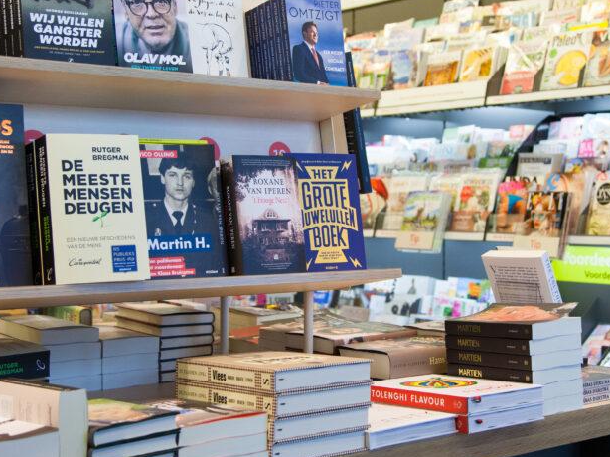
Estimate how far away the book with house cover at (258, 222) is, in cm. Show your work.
Edge pixels: (257, 155), (269, 274)
Physical size: about 27.0 cm
Apparent size = sqrt((269 - 257)^2 + (274 - 155)^2) = 120 px
Focal length: about 970 px
Depth = focal length * physical size / apparent size = 970 * 27.0 / 120 = 218.2 cm
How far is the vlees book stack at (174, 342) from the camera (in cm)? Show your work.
Edge pixels: (114, 321), (214, 321)
Physical size: about 26.0 cm
Apparent size = 214 - 114 = 100 px
Depth = focal length * physical size / apparent size = 970 * 26.0 / 100 = 252.2 cm
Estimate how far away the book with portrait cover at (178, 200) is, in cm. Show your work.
Edge pixels: (178, 139), (189, 277)
Physical size: about 30.0 cm
Apparent size = sqrt((189 - 178)^2 + (277 - 139)^2) = 138 px
Depth = focal length * physical size / apparent size = 970 * 30.0 / 138 = 210.9 cm
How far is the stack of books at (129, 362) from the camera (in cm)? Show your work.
Edge pixels: (111, 325), (111, 390)
Physical size: about 16.1 cm
Apparent size = 390 - 325 = 65 px
Depth = focal length * physical size / apparent size = 970 * 16.1 / 65 = 240.3 cm
